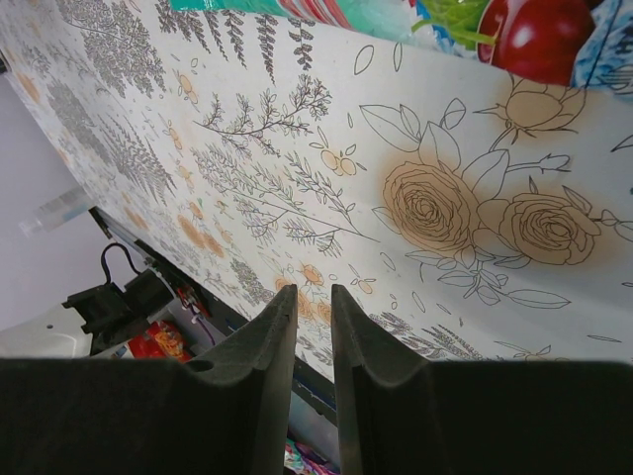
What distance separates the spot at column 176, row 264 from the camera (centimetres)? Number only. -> 52.3
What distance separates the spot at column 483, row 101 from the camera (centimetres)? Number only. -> 10.6
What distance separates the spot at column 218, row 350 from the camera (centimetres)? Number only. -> 8.3
